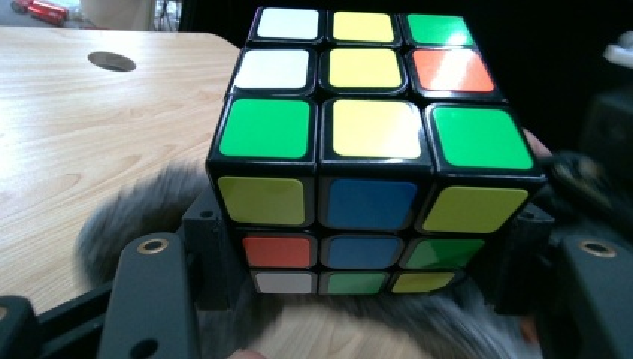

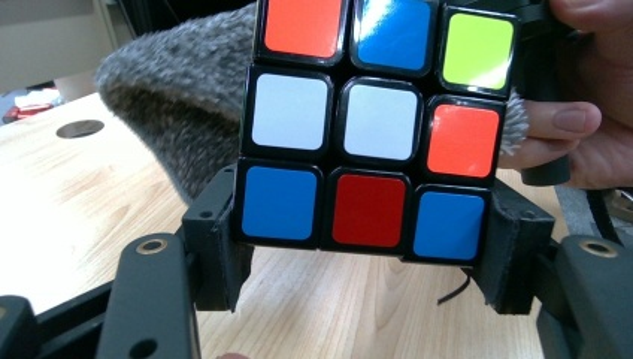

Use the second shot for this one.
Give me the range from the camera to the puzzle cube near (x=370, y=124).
Approx. 7.6 centimetres.
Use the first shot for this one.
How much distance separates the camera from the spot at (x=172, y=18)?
Approx. 178.2 centimetres.
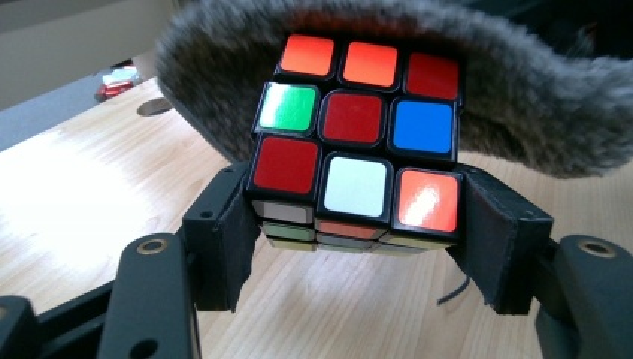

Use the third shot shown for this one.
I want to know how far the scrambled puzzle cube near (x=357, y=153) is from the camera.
Approx. 9.1 centimetres.
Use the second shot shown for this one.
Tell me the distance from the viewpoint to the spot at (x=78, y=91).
Approx. 176.2 centimetres.
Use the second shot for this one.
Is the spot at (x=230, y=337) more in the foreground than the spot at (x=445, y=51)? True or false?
False.
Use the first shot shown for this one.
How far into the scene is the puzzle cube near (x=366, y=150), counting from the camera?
Approx. 6.4 centimetres.
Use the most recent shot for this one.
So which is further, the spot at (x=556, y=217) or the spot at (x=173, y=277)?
The spot at (x=556, y=217).
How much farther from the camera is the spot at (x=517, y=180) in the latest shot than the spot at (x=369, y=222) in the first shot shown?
19.1 centimetres.
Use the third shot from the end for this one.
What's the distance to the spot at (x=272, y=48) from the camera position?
Approx. 8.2 centimetres.
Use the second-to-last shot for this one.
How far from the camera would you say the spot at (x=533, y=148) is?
Approx. 16.9 centimetres.
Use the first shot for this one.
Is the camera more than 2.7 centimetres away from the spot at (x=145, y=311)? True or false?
True.
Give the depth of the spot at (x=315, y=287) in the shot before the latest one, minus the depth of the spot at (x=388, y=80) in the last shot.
12.1 centimetres.
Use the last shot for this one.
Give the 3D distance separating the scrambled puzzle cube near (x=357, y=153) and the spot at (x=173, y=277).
Approx. 5.6 centimetres.
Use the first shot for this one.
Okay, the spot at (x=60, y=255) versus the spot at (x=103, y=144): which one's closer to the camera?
The spot at (x=60, y=255).
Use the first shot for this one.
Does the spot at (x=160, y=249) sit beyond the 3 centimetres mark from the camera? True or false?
True.
